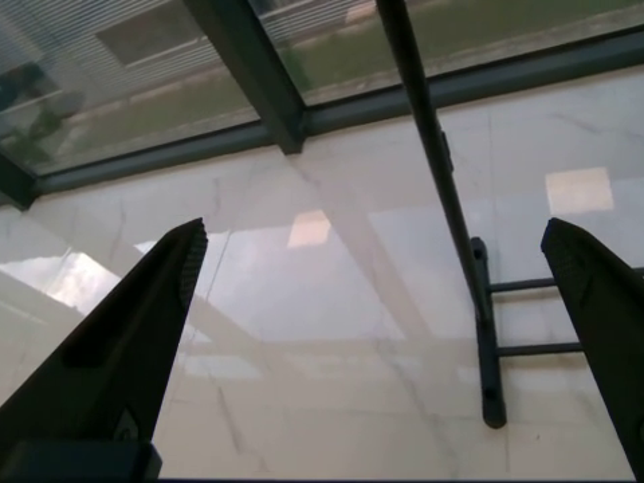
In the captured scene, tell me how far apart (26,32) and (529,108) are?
5.144 ft

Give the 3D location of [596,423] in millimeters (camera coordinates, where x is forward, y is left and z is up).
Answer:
(751, -483, -320)

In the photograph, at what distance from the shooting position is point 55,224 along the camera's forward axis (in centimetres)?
183.0

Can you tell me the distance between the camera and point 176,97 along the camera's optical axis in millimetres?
1544

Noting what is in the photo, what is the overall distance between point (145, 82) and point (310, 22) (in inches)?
24.36

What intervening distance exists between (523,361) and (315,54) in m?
1.04

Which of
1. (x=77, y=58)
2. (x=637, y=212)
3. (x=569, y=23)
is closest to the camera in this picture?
(x=637, y=212)

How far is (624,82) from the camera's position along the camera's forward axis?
3.632ft

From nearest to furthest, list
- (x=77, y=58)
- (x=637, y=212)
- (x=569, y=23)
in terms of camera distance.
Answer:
(x=637, y=212)
(x=569, y=23)
(x=77, y=58)

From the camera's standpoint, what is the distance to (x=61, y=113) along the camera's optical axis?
1.69 meters

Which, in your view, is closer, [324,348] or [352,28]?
[324,348]

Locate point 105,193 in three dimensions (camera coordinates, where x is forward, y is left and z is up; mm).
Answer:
(1804, 872, 194)

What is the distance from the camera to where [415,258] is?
3.552ft

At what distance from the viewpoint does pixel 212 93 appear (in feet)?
4.92

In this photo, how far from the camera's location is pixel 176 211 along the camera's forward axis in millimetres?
1562

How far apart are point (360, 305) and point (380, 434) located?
300 millimetres

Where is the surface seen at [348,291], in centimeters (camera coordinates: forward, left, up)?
(110.9, -6.8, -12.5)

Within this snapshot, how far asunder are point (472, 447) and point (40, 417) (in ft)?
2.72

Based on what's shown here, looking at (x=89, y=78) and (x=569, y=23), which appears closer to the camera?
(x=569, y=23)

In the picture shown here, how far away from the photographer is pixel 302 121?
147.0 cm

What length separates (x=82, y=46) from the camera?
1.44m

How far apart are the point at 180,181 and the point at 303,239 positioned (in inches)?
25.40

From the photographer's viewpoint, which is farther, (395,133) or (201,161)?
(201,161)
